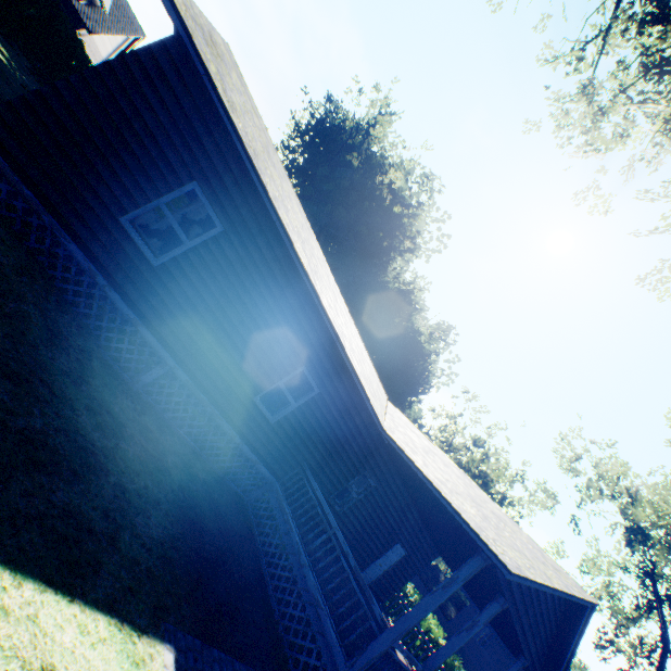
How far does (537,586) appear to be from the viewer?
23.7 feet

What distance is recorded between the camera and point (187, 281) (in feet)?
24.4

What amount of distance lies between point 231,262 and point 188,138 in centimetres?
242

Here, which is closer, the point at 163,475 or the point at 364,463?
the point at 163,475

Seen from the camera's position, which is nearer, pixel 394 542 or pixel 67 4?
pixel 394 542

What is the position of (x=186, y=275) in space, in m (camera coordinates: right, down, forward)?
(-3.15, -1.28, 7.38)

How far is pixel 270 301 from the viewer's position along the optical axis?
836 cm

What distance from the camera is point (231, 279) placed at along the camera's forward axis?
7.80 m

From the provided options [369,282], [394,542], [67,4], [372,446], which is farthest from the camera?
[369,282]

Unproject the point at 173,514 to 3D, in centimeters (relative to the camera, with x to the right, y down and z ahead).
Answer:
(-292, 321, 631)

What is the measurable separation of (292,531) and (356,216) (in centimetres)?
3625

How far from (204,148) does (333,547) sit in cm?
1322

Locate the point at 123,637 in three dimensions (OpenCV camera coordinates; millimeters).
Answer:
(-2333, 3325, 3872)

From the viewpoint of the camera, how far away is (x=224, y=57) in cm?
797

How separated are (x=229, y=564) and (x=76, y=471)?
3989 mm

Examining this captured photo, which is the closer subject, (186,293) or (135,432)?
(135,432)

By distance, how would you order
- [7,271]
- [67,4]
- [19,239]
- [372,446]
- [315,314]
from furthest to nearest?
[67,4]
[372,446]
[315,314]
[19,239]
[7,271]

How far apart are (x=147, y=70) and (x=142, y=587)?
7.97 meters

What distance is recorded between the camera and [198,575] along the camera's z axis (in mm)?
5888

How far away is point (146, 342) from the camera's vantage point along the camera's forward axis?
7.65 m

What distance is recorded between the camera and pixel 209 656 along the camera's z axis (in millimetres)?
4961

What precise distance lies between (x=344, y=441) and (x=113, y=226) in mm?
8362

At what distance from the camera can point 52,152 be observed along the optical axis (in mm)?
5836
